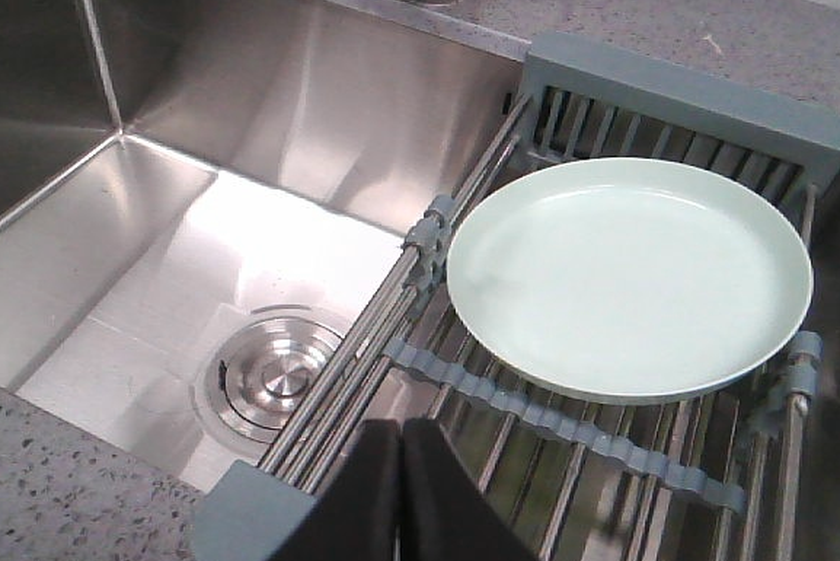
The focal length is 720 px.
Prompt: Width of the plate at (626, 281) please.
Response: 175 millimeters

